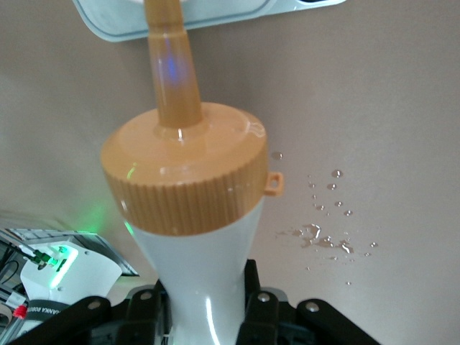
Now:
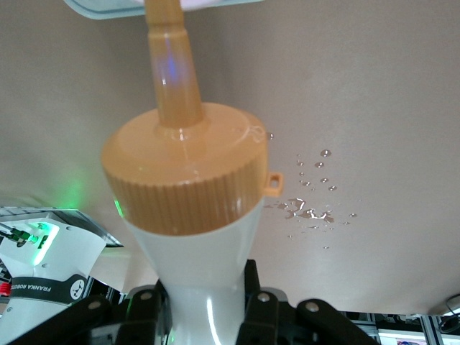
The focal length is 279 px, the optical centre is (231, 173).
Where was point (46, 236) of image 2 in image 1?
[65, 259]
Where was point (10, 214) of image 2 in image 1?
[35, 237]
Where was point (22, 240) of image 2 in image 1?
[43, 262]
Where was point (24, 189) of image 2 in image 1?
[49, 211]
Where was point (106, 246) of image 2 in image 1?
[123, 274]
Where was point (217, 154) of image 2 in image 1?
moved
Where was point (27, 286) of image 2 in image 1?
[41, 309]
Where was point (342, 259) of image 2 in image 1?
[368, 298]
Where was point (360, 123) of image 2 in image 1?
[369, 140]
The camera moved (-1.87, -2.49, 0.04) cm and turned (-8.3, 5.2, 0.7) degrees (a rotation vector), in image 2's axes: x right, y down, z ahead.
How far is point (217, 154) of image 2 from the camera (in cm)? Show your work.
In image 1: it moved, so can't triangulate
Depth by eye ≈ 8.3 cm
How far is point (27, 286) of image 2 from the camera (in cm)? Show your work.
In image 1: (41, 309)
Lens distortion: small
With the camera's turn undone = (41, 309) rotated by (8.3, -5.2, -0.7) degrees = (16, 272)
Shift in y = 272 - 286 = -14 px
Pixels from centre = 272 - 173 = 99 px
Depth = (focal length × move down - pixels from centre × move ahead) / shift = (279 × (-2.49) - 99 × 0.04) / (-14) = (-694.71 - 3.96) / (-14) = -698.67 / (-14) = 49.9 cm
